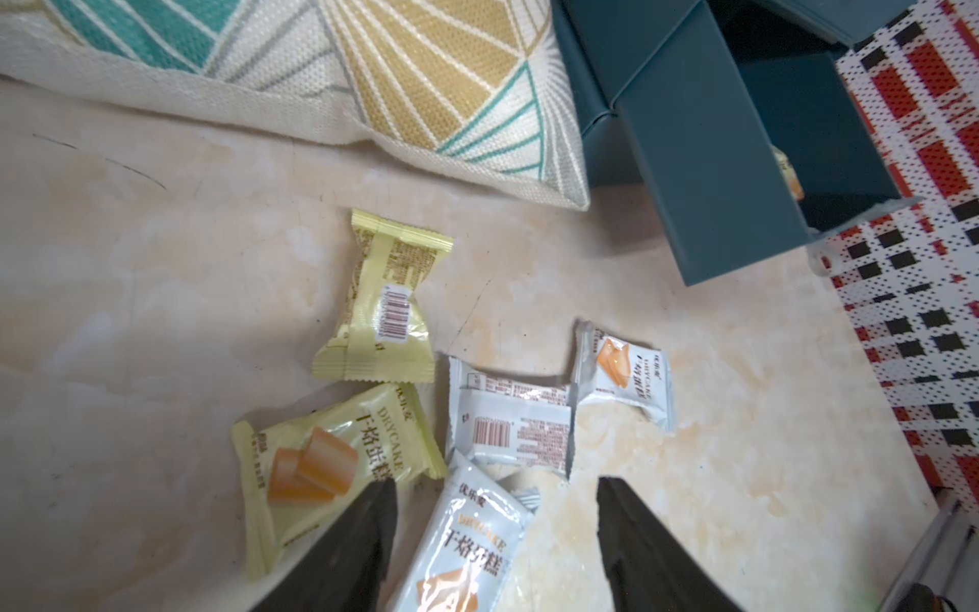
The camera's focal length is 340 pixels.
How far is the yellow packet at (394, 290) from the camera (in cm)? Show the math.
True size ≈ 7.8 cm
Edge pixels: (370, 379), (412, 227)
Apparent size = √((412 - 370)² + (379 - 227)²) = 158 px
Depth = focal length · true size / apparent size = 340 · 7.8 / 158 = 16.8 cm
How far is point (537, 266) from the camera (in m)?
0.249
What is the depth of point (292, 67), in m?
0.113
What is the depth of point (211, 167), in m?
0.173
